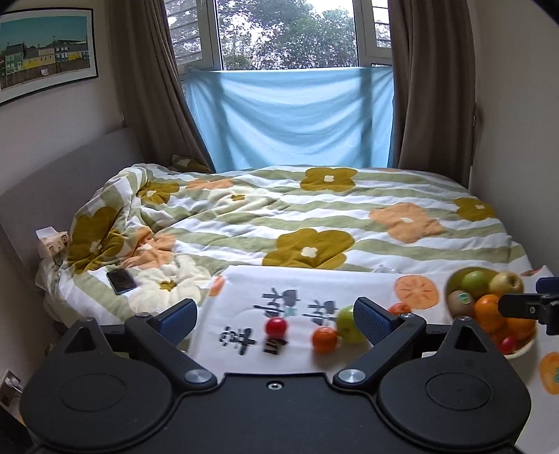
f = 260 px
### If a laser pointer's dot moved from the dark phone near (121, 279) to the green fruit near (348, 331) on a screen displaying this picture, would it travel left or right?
right

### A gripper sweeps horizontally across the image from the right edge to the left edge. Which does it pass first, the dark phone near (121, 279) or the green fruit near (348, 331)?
the green fruit

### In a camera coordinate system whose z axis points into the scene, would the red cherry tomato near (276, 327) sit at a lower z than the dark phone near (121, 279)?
yes

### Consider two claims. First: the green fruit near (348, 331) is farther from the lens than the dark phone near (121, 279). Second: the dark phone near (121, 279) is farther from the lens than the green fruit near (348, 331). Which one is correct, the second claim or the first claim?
the second claim

